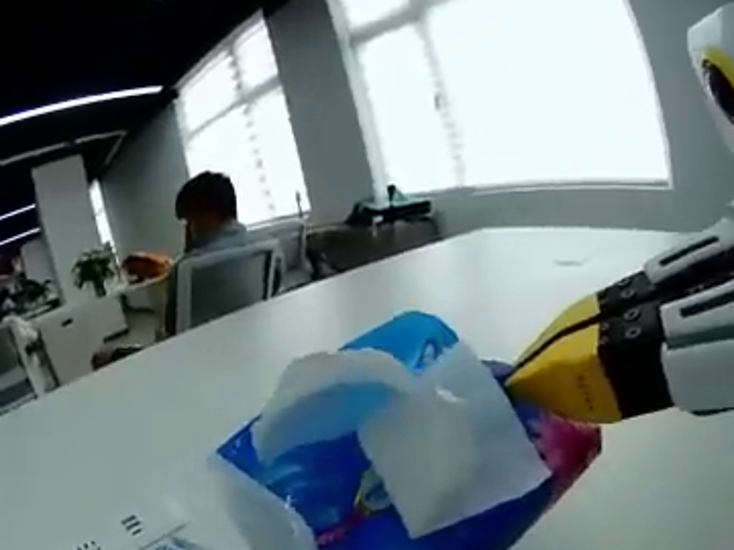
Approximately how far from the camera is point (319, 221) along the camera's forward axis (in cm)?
332.1

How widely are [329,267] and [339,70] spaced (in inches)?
55.70

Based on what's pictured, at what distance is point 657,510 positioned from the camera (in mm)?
193

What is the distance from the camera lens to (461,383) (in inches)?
5.86

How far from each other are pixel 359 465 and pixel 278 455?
2.7 cm

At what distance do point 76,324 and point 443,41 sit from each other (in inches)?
116.06

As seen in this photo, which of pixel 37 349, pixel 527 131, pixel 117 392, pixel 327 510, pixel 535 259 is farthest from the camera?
pixel 37 349

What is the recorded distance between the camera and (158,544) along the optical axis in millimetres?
231

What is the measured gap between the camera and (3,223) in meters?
4.422

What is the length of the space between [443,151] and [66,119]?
446.5 centimetres

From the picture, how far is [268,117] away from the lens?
3554mm

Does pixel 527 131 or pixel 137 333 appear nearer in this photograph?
pixel 527 131

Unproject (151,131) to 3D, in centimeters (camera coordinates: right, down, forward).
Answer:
(-272.6, -204.6, 501.8)

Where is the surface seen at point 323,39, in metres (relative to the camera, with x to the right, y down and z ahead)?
(-0.264, -1.749, 2.821)

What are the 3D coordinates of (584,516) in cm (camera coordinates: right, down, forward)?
(13.7, 13.6, 20.8)

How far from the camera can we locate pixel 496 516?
4.59 inches

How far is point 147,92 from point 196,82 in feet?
1.927

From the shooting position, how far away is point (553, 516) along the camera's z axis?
21.4 cm

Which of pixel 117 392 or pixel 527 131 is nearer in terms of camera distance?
pixel 117 392

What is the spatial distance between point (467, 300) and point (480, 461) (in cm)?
61.1

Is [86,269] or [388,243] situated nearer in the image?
[388,243]

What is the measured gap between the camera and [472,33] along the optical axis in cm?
205.1

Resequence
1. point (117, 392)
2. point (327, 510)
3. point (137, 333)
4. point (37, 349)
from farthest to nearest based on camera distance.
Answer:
point (137, 333)
point (37, 349)
point (117, 392)
point (327, 510)
